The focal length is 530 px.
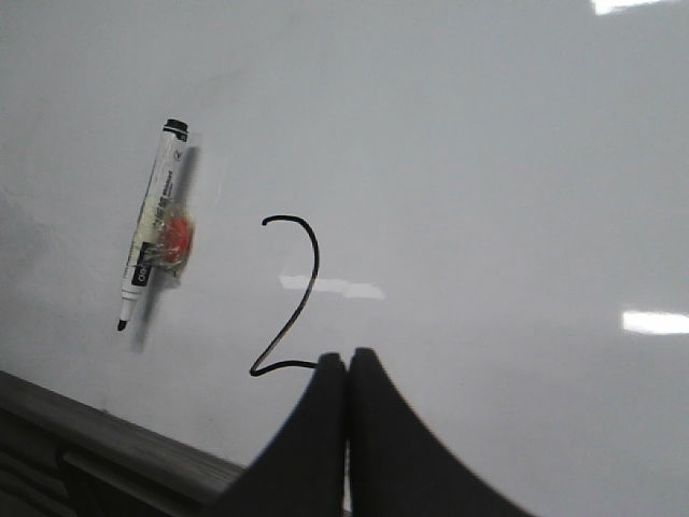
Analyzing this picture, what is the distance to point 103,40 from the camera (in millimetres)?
453

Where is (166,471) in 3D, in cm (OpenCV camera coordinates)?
(-10.8, 13.3, 31.5)

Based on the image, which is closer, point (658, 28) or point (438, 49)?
point (658, 28)

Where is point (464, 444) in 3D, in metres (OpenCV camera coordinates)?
(0.052, 0.089, 0.240)

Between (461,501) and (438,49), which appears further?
(438,49)

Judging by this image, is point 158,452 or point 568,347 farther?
point 158,452

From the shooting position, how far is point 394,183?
0.28 metres

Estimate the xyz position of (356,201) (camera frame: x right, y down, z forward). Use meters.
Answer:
(0.004, -0.025, 0.288)

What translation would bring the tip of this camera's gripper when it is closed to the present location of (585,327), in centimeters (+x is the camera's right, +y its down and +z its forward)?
(9.8, 0.2, 10.3)

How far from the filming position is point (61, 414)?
382mm

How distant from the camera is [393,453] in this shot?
7.4cm

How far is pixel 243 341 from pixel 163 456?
87mm

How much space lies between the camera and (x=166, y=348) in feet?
1.14

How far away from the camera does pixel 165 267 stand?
0.35 metres

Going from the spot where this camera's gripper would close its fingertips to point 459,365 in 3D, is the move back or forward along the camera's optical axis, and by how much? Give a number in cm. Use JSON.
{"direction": "forward", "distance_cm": 12.8}

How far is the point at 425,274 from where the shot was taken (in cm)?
26.0

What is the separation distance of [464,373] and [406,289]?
0.161 feet

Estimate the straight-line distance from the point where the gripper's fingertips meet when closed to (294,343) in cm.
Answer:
18.0

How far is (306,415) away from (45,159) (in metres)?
0.48

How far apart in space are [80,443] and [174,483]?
10.1 cm

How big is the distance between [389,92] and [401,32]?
0.112 feet

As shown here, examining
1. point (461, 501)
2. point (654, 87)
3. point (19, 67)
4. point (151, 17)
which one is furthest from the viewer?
point (19, 67)

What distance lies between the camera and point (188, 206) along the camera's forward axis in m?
0.36

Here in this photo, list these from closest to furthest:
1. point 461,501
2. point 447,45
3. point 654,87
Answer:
1. point 461,501
2. point 654,87
3. point 447,45

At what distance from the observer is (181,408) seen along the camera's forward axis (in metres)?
0.33

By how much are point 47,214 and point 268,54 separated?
255 millimetres

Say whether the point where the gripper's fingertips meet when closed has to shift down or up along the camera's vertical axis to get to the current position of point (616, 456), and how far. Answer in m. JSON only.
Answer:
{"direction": "down", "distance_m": 0.050}
